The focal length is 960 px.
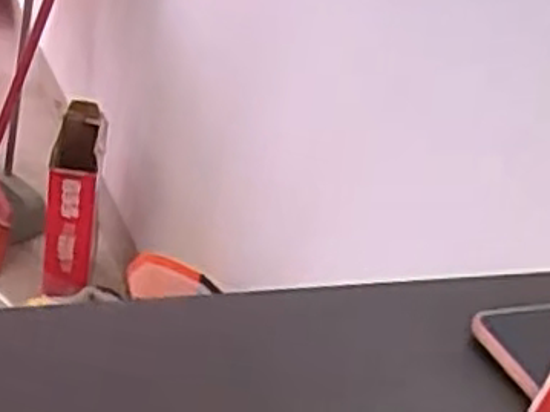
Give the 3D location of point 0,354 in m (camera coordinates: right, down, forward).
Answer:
(-0.152, 0.084, 0.520)

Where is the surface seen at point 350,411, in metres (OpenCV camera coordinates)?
(0.036, 0.107, 0.530)

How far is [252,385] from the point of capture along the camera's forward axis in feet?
1.761

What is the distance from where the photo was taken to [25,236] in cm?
203.1

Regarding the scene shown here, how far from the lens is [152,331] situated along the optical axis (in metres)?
0.559

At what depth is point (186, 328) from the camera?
56.6cm

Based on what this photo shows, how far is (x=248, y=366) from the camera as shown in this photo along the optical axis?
1.797ft

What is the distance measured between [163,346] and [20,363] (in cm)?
8.2

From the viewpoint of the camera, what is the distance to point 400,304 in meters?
0.661

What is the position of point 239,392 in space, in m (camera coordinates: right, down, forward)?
(-0.021, 0.101, 0.529)

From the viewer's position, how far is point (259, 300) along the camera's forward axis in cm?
62.7

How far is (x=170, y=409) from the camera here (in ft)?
1.687

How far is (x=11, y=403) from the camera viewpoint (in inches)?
19.68
